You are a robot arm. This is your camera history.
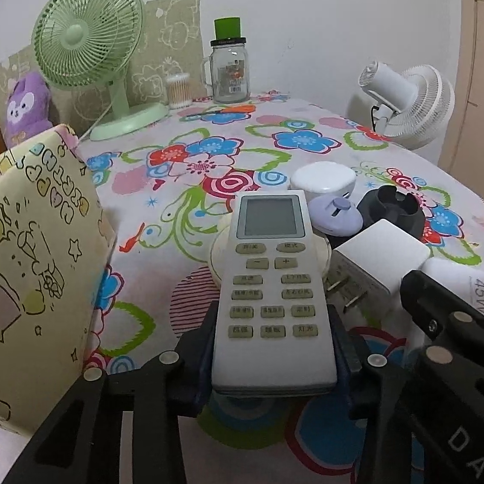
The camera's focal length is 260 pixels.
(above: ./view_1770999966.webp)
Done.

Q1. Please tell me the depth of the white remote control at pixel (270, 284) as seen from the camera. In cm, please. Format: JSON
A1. {"result_cm": 11.0}

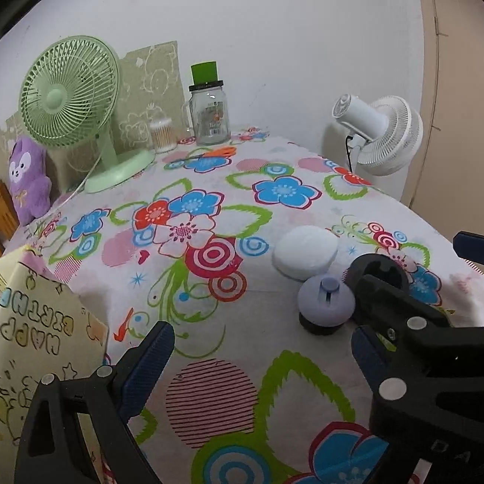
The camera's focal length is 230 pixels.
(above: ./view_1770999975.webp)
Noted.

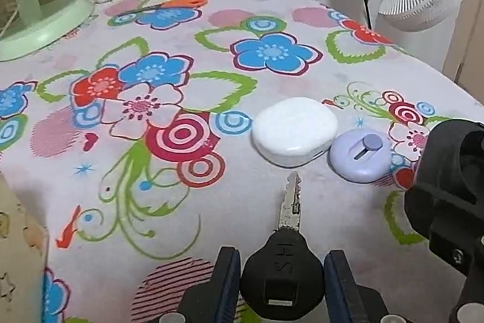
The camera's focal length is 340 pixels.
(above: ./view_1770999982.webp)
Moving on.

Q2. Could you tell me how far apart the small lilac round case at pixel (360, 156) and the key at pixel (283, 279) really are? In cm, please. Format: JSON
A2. {"result_cm": 11.1}

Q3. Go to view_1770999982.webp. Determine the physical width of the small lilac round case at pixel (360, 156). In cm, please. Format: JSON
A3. {"result_cm": 4.1}

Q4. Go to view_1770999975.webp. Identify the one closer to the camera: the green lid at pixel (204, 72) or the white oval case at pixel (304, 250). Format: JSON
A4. {"result": "white oval case"}

